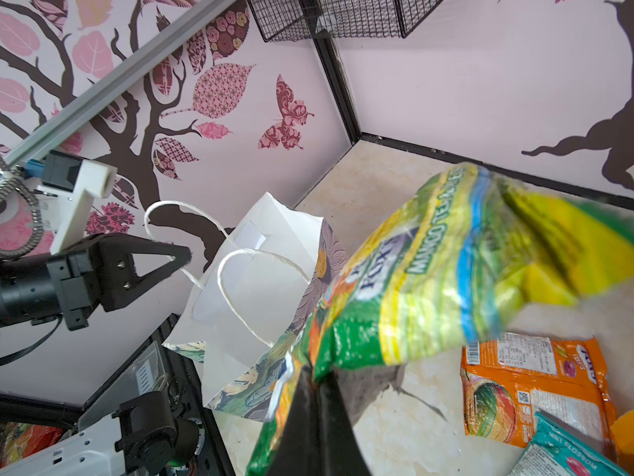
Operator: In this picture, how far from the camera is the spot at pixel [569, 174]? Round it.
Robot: 48 centimetres
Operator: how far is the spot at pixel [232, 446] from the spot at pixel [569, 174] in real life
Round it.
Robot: 75 centimetres
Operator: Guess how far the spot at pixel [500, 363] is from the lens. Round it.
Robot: 36 centimetres
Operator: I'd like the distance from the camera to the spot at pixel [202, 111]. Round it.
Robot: 58 centimetres
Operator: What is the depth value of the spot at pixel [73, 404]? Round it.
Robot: 67 centimetres
